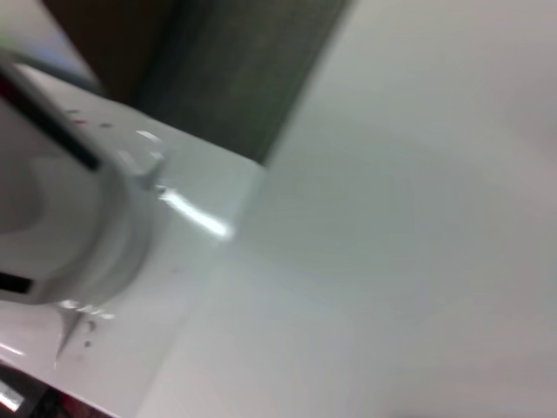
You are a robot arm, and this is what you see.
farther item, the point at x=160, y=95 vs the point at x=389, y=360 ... point at x=160, y=95
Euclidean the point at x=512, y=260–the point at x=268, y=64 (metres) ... 0.962
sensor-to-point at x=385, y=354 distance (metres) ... 0.211
